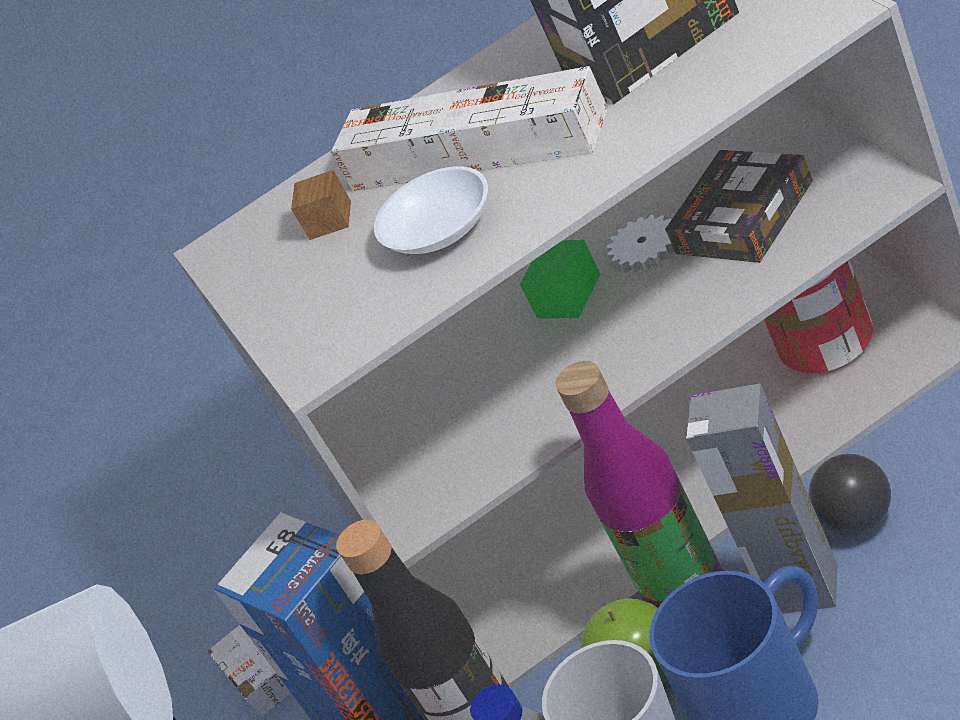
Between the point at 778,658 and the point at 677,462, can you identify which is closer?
the point at 778,658

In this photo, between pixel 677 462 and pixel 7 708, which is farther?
pixel 677 462

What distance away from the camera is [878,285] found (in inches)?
58.87

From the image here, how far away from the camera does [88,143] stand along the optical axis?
7.287 ft

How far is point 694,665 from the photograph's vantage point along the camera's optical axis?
1.262 m

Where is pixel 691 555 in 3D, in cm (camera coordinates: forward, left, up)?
(128.0, -14.3, -13.2)

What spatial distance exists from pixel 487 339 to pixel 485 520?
0.166 metres

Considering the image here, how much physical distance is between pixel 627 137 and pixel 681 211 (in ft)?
0.479

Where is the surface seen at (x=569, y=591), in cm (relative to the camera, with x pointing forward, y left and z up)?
(139.0, -6.6, -17.0)

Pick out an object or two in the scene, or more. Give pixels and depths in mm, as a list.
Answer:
- block [321,205]: 1275 mm
- ball [850,494]: 1292 mm

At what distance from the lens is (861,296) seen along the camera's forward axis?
4.703ft

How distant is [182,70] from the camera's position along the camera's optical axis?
7.418 ft

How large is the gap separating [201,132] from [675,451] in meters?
0.885

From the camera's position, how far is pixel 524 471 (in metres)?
1.272

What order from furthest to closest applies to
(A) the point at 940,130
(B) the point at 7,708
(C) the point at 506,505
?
(A) the point at 940,130 > (C) the point at 506,505 > (B) the point at 7,708

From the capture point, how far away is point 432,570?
4.800 feet

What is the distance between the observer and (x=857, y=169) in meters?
1.363

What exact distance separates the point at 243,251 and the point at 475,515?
0.248m
